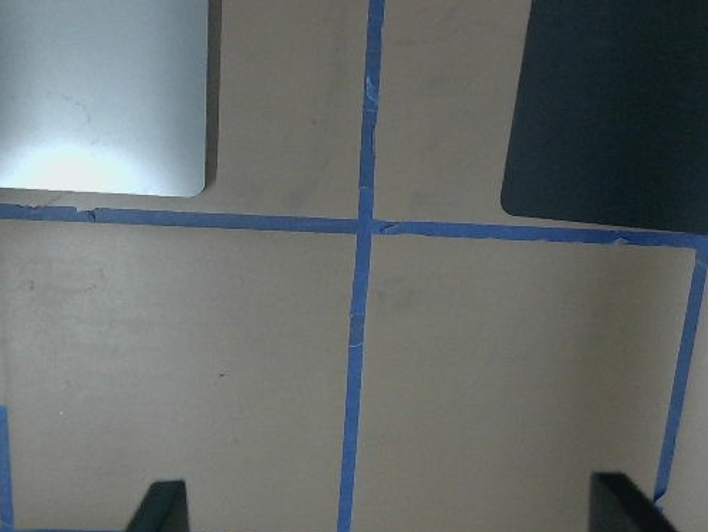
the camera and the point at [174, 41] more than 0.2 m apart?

yes

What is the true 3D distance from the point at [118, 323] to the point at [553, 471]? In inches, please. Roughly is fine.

approximately 13 in

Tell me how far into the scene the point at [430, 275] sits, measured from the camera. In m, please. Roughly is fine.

approximately 0.46 m

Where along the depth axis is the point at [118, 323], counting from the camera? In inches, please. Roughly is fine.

approximately 18 in

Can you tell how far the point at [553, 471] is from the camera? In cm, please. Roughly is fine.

approximately 50 cm

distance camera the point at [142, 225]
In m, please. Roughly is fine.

approximately 0.43 m

